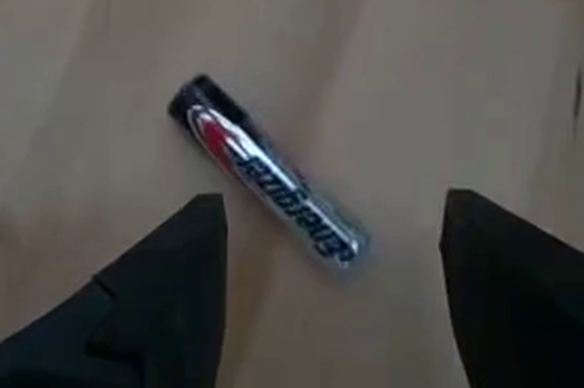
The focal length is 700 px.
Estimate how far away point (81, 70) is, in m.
0.136
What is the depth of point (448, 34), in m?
0.140
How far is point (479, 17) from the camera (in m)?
0.141
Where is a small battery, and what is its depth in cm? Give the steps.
Position in the image: (205, 112)
Edge pixels: (181, 88), (356, 262)
Apparent span = sqrt((356 - 181)**2 + (262 - 88)**2) = 247 px
Real span ~ 4.4 cm
Distance = focal length * real span / apparent span = 700 * 4.4 / 247 = 12.5 cm
